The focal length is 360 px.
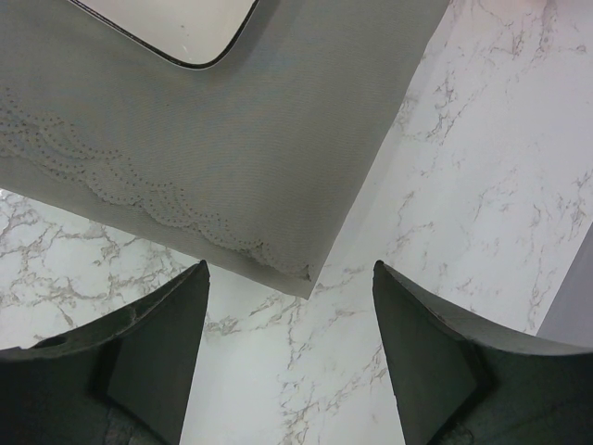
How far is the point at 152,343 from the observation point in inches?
3.56

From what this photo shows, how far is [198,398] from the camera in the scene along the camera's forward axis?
0.250 metres

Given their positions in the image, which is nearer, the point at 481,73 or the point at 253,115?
the point at 253,115

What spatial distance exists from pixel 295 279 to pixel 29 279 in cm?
15.6

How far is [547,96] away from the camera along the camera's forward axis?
12.26 inches

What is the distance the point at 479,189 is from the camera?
30.1 cm

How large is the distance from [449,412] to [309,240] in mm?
150

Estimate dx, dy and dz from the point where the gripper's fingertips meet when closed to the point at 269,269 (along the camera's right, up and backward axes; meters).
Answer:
(-0.014, -0.008, -0.080)

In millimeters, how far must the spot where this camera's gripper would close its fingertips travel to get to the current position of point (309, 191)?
97

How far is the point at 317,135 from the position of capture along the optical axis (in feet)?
0.773

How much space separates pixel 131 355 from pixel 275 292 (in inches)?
7.11

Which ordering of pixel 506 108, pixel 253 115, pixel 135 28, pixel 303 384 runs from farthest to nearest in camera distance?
pixel 506 108
pixel 303 384
pixel 253 115
pixel 135 28

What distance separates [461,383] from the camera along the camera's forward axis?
7.2 centimetres

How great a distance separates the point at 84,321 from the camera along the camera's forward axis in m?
0.220

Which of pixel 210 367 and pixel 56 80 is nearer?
pixel 56 80

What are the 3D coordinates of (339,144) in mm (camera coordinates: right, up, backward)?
(30, 52, -240)

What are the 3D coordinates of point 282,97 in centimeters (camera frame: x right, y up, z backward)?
(-0.8, 8.0, -23.0)

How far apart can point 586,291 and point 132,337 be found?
451 millimetres

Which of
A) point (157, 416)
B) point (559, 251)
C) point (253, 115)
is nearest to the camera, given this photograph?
point (157, 416)

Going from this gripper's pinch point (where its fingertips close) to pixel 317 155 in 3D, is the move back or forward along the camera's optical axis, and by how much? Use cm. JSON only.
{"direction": "forward", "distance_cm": 8.8}

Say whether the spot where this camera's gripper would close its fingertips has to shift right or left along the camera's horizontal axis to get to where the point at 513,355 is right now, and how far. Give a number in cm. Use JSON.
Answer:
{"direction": "right", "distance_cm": 3.6}

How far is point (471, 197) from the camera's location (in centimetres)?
30.0

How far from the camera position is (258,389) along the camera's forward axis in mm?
263

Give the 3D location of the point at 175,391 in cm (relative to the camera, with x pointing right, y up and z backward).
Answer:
(-3.6, -5.0, -10.8)

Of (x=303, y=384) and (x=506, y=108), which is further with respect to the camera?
(x=506, y=108)

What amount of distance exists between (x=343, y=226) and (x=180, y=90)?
14.2 cm

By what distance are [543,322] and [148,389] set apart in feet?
1.266
